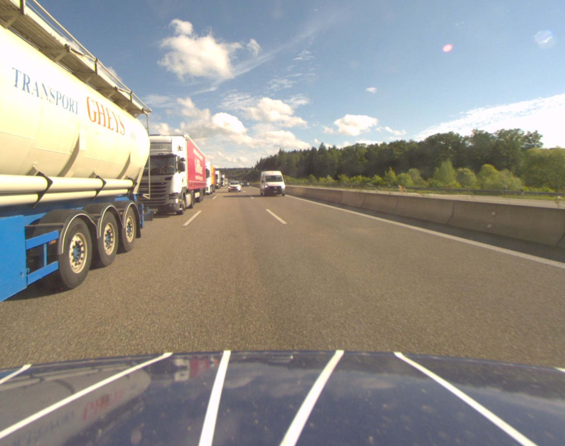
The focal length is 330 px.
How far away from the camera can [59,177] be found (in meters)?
4.35

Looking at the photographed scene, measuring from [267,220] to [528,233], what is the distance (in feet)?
26.4

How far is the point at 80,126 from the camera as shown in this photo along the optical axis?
448 centimetres

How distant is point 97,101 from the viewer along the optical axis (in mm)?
5914

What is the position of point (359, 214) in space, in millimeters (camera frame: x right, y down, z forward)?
(3442, -512, 16645)

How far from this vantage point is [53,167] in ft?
13.3

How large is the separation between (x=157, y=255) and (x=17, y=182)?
4.12 m

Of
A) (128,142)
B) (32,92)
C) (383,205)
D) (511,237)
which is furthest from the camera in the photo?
(383,205)

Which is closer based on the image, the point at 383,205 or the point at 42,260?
the point at 42,260

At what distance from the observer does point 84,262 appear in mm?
4880

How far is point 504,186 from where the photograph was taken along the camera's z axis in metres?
45.2

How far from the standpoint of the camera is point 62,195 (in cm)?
423

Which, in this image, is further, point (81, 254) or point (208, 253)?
point (208, 253)

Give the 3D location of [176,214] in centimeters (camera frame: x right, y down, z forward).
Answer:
(-552, -42, 1642)

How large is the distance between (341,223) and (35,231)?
34.5 feet

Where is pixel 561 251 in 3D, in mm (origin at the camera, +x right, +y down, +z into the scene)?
(5545, 506, 7997)

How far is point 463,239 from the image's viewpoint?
995 cm

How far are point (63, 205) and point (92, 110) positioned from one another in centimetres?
171

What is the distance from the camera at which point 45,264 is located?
3.88m

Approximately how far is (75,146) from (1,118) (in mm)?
1618

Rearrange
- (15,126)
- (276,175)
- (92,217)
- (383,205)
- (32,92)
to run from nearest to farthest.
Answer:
(15,126)
(32,92)
(92,217)
(383,205)
(276,175)

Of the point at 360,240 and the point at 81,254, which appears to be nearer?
the point at 81,254

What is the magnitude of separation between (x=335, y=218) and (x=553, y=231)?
7610 millimetres
